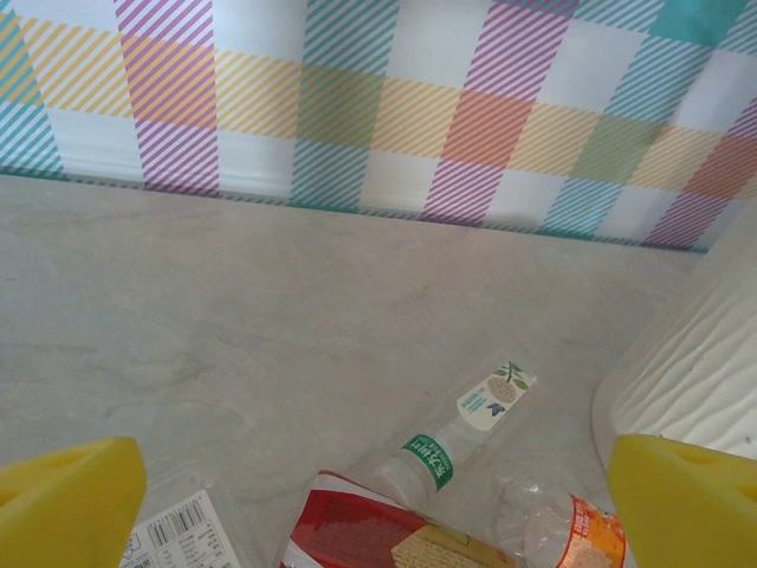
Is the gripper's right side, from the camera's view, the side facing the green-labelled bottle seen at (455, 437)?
yes
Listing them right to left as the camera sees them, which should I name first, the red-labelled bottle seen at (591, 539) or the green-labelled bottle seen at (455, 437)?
the red-labelled bottle
